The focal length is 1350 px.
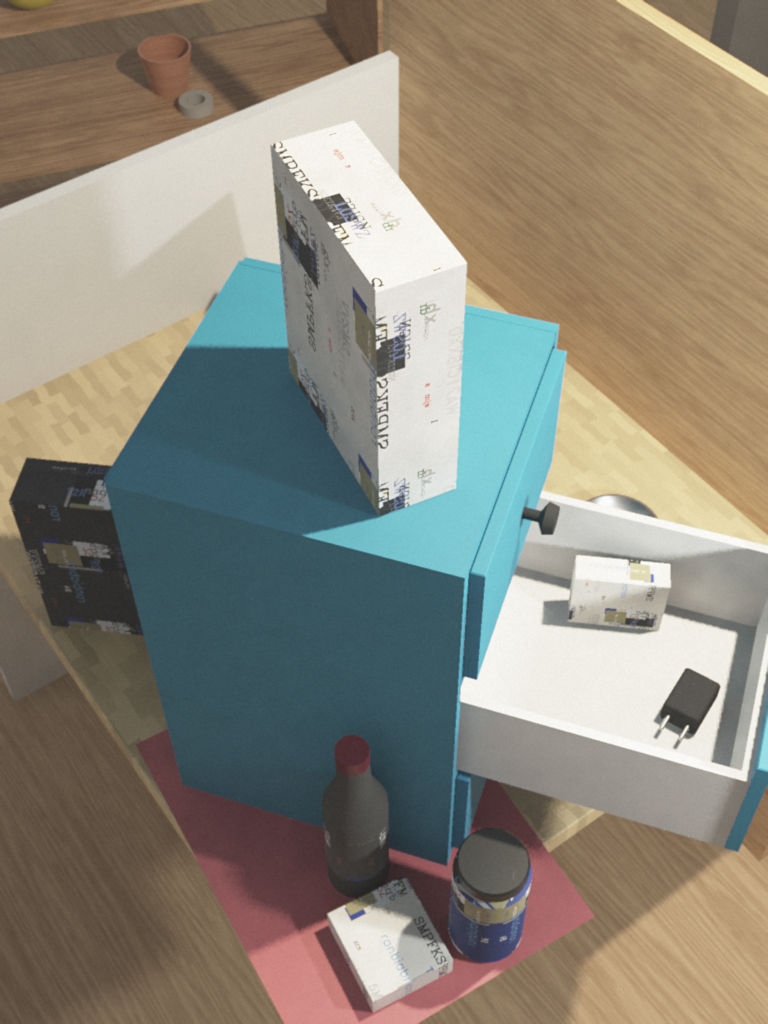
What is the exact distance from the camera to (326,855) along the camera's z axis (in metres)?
1.27

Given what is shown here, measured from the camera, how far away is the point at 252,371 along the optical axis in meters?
1.09

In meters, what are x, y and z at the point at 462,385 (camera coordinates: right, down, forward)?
(0.063, -0.101, 1.078)

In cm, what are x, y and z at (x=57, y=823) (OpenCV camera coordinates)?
(-48.6, 46.3, 200.6)

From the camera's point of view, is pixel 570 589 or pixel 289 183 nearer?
pixel 289 183

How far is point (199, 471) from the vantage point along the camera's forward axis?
3.354 feet

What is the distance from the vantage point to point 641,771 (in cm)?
110.4

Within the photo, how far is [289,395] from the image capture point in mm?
1073

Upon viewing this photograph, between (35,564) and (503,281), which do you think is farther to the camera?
(503,281)

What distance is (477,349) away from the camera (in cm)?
110.5

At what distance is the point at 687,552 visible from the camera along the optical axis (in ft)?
4.08

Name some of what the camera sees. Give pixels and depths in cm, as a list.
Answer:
- box (389, 943): 123.8 cm
- charger (689, 702): 120.9 cm

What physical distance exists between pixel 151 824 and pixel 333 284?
1.30 m

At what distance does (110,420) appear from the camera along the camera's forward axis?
170.4 cm

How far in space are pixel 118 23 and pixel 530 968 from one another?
8.487 ft

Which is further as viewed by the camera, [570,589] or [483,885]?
[570,589]

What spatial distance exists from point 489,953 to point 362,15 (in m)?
1.62

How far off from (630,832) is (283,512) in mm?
1183
